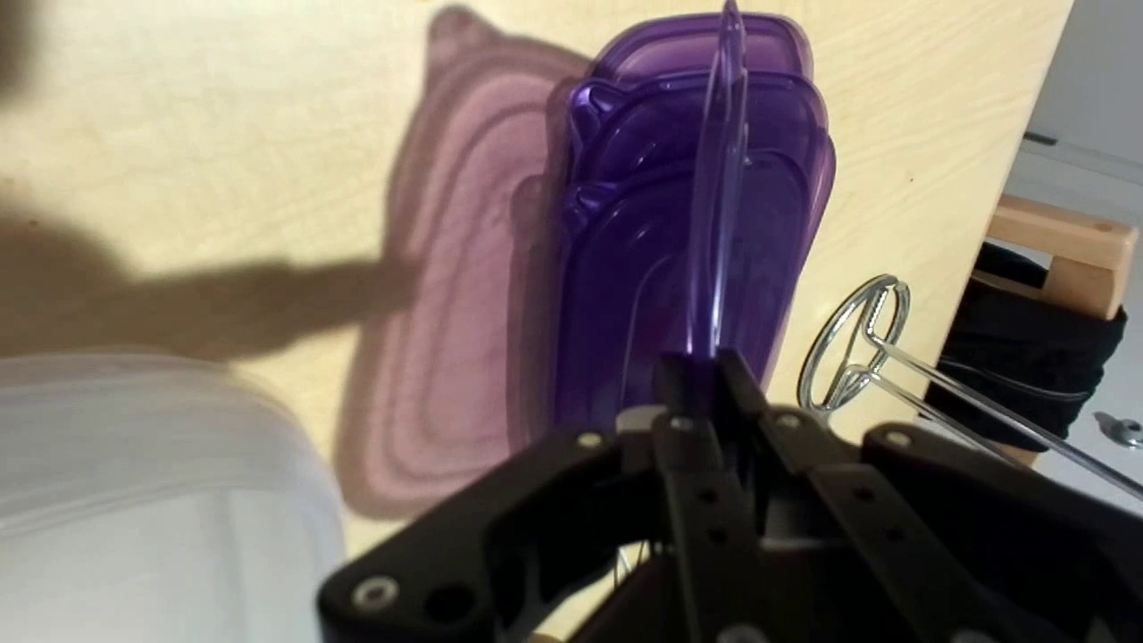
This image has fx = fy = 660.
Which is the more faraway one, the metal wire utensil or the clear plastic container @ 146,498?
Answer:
metal wire utensil
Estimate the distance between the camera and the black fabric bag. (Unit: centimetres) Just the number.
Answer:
69.2
